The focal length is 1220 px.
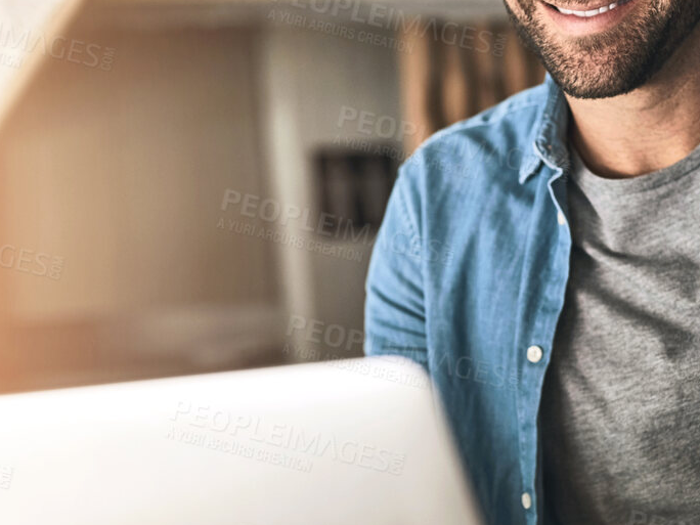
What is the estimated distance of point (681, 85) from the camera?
151 cm

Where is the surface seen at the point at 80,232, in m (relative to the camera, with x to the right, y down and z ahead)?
(-1.21, -0.14, 5.57)

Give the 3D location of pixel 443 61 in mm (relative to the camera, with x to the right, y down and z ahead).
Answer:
(384, -820, 4943)

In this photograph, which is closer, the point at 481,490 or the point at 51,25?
the point at 481,490

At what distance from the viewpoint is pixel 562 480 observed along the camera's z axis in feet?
4.81

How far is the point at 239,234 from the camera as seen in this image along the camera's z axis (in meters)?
5.53

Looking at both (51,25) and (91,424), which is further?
(51,25)

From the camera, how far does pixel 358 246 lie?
213 inches

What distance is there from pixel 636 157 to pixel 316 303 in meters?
3.90

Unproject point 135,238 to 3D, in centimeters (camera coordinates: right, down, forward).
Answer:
(-96, -11, 556)

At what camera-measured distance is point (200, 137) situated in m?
5.51

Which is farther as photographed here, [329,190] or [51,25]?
[329,190]

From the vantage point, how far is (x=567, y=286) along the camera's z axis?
1.48 meters

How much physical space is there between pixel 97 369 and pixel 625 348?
14.6 feet

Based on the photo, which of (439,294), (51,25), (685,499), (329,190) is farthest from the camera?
(329,190)

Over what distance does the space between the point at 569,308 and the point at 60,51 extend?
4.30m

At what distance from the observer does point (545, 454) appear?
1.46 metres

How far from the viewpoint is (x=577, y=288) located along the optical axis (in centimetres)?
149

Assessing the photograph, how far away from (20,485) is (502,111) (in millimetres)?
1167

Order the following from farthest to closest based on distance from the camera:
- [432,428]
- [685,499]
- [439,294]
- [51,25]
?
[51,25] → [439,294] → [685,499] → [432,428]

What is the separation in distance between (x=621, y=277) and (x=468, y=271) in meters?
0.23

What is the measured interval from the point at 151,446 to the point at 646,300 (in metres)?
0.90

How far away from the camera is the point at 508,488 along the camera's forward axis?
4.98 ft
